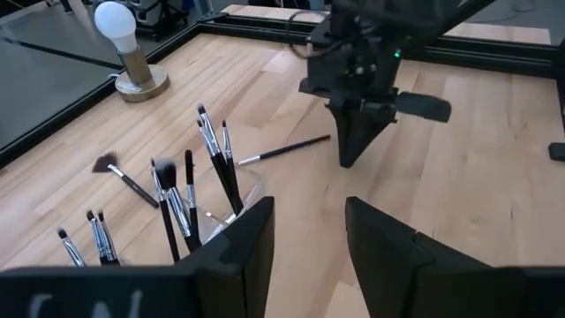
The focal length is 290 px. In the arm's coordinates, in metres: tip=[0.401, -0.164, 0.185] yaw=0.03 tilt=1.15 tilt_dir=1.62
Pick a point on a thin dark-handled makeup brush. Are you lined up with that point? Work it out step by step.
Thin dark-handled makeup brush: pixel (107, 162)
Going straight down, the gripper lands: below the picture
Offset right in the picture ≈ -0.285 m
Offset up in the picture ≈ 0.235 m
Picture right, in the arm's axes = (cos(yaw), sin(yaw)) = (cos(0.03), sin(0.03)) = (1.000, 0.030)
Picture up, in the arm's axes = (-sin(yaw), cos(yaw)) = (-0.030, 1.000)
Move = offset right * picture right + offset up * picture up = -0.285 * (1.000, 0.030) + 0.235 * (-0.030, 1.000) = (-0.292, 0.226) m
Goal = tip + move = (0.401, -0.164) + (-0.292, 0.226) = (0.109, 0.062) m
Length of the move = sqrt((-0.292)^2 + 0.226^2) = 0.369 m
Lined up (within 0.02 m)? 0.369 >= 0.02, so no
